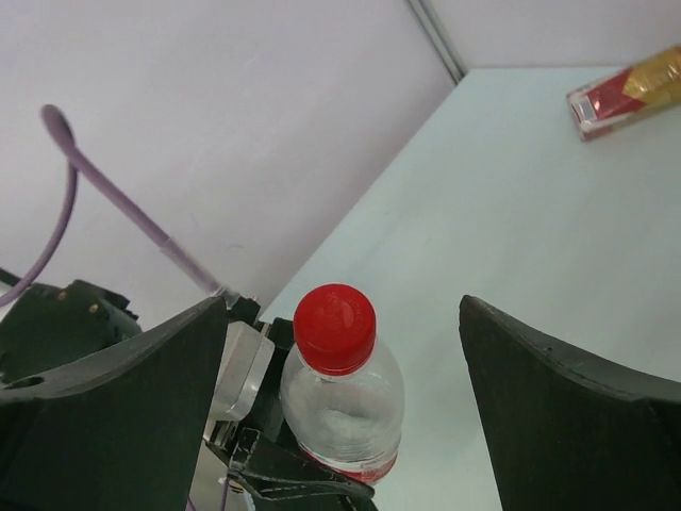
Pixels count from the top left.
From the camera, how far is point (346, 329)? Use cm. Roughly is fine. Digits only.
15
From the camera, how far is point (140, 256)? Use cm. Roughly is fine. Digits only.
78
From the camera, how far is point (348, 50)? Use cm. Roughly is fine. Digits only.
82
